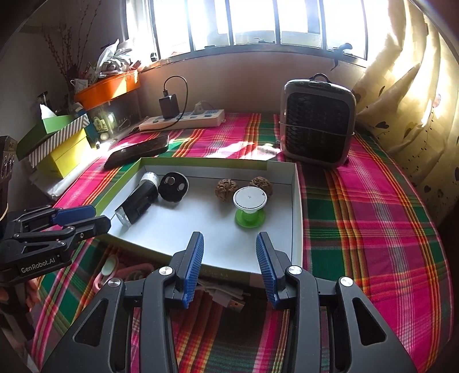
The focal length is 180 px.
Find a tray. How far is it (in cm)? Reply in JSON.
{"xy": [163, 232], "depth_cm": 19.2}
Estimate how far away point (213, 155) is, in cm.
31.0
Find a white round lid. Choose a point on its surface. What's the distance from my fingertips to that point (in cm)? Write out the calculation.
Where the fingertips would meet: at (229, 241), depth ≈ 12.9 cm
White round lid: at (249, 198), depth ≈ 17.5 cm
Forward = object depth − fingertip depth = 17.5 − 12.9 = 4.6 cm
Right of the fingertips ≈ 2.0 cm
Down from the fingertips ≈ -3.0 cm
Total distance = √(forward² + right² + down²) = √(4.6² + 2.0² + (-3.0)²) = 5.8 cm
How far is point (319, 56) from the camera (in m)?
0.334
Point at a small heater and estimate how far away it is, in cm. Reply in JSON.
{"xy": [318, 110], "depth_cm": 20.4}
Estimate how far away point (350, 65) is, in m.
0.309
